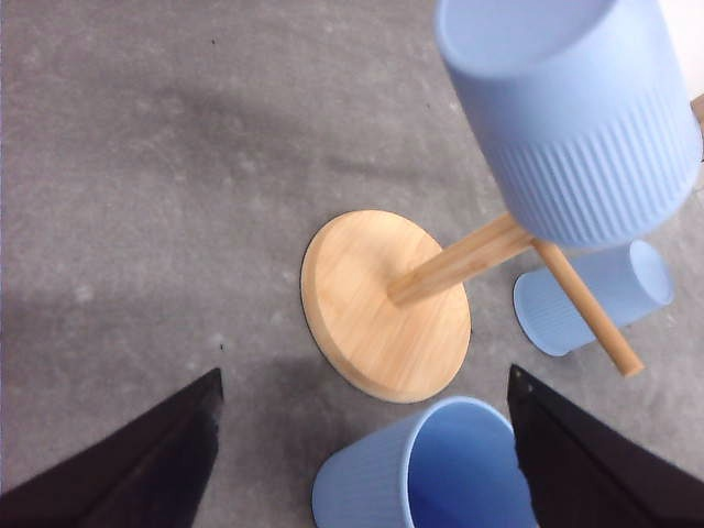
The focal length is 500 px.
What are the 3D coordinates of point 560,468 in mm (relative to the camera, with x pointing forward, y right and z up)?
(97, 37, -39)

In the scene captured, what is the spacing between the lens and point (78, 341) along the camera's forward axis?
0.265m

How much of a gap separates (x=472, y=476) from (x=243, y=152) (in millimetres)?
269

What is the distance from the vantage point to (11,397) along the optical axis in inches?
9.44

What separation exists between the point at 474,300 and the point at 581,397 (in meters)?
0.145

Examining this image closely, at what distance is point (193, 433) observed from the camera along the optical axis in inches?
4.06

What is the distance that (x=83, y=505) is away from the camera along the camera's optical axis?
0.072 m

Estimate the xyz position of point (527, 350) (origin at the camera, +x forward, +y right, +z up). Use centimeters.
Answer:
(46.3, 14.9, -8.0)

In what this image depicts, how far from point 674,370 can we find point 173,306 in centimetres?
56.6

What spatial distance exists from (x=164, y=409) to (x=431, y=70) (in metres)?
0.533

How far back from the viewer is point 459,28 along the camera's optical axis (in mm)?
166

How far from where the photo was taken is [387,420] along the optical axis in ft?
1.143

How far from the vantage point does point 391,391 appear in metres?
0.345

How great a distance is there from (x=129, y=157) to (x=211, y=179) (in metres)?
0.053

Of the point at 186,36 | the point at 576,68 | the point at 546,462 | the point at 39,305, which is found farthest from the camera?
the point at 186,36

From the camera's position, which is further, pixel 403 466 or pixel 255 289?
pixel 255 289

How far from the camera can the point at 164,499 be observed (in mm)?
94

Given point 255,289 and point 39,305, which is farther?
point 255,289

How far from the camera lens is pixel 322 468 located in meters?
0.306

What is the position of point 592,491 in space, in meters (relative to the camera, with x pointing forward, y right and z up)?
(0.086, 0.039, -0.039)

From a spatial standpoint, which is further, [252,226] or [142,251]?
[252,226]

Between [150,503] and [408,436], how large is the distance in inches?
5.94

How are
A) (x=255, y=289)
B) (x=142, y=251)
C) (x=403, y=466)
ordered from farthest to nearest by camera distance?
(x=255, y=289)
(x=142, y=251)
(x=403, y=466)
